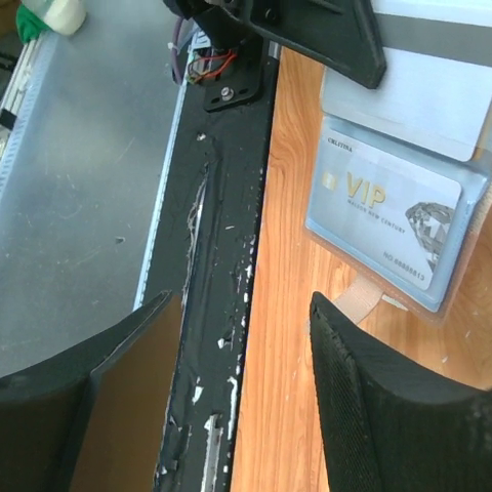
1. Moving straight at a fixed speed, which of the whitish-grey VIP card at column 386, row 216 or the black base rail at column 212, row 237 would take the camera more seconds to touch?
the black base rail
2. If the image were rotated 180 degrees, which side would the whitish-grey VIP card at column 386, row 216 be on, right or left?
left
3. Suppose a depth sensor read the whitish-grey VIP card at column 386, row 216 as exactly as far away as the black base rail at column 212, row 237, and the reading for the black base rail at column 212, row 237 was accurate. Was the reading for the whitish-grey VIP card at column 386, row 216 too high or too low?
too high
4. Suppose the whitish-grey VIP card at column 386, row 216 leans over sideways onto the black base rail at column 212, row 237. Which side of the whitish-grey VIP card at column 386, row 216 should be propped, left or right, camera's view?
left
